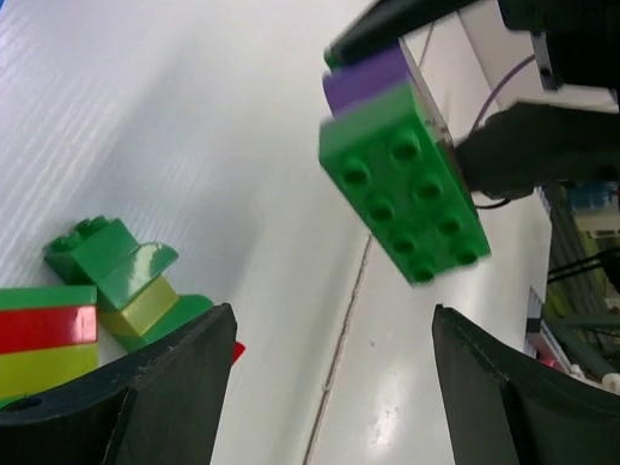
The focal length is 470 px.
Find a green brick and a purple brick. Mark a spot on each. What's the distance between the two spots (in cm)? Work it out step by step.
Green brick: at (381, 156), depth ≈ 13.6 cm
Purple brick: at (368, 78), depth ≈ 16.3 cm
Offset in the image plane ≈ 3.3 cm
Depth offset = 16.3 - 13.6 = 2.7 cm
Straight-line distance = √(offset in the image plane² + depth offset²) = √(3.3² + 2.7²) = 4.3 cm
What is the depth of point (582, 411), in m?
0.064
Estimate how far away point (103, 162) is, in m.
0.271
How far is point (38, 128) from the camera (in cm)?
24.4
